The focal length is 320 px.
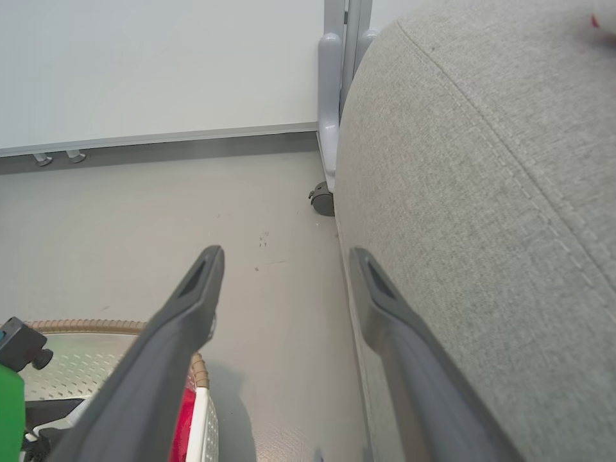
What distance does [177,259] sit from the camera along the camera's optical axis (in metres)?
0.506

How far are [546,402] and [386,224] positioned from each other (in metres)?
0.122

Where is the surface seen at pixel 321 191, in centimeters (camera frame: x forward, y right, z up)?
(55.6, 2.1, 6.9)

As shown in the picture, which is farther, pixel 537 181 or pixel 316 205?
pixel 316 205

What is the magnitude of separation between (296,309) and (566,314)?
367mm

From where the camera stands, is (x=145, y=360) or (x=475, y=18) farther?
(x=475, y=18)

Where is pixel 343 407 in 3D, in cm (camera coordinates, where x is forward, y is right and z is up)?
(36.9, 4.0, -20.5)

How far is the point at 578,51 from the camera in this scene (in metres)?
0.164

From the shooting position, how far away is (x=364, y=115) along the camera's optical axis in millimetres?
270

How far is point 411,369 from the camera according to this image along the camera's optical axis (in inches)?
2.71

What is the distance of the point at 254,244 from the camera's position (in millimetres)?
529

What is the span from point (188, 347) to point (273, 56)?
1.893 feet

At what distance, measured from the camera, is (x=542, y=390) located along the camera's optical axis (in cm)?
10.6

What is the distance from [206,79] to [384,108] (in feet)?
1.450

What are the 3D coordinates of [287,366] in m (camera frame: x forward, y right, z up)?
(0.398, -0.027, -0.172)

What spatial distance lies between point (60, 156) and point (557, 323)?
36.78 inches

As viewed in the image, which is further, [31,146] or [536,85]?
[31,146]

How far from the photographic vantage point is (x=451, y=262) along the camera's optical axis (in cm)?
15.0

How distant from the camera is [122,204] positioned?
59.6 cm

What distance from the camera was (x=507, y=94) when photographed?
164 mm

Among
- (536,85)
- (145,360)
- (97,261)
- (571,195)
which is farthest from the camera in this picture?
(97,261)

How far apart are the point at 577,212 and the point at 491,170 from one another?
0.039 m

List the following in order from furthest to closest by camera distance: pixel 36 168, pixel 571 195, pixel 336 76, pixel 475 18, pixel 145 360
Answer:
pixel 36 168, pixel 336 76, pixel 475 18, pixel 571 195, pixel 145 360
